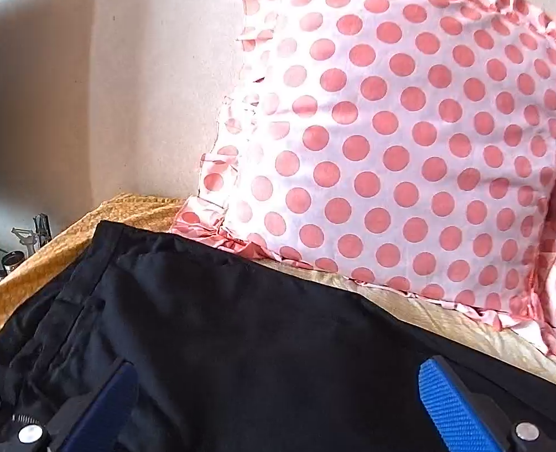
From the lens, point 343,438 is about 18.8 cm away.
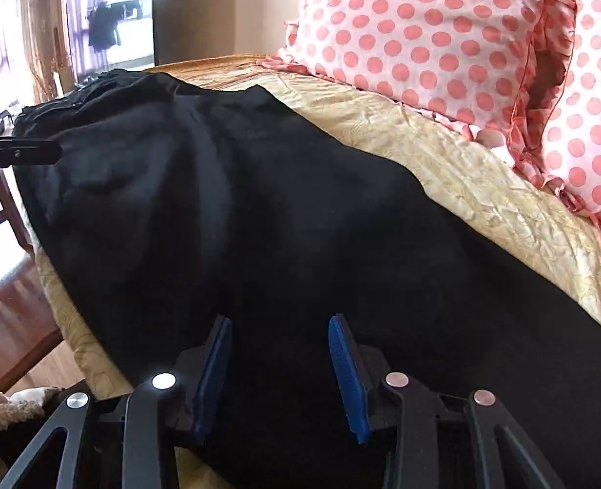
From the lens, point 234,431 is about 9.3 cm away.
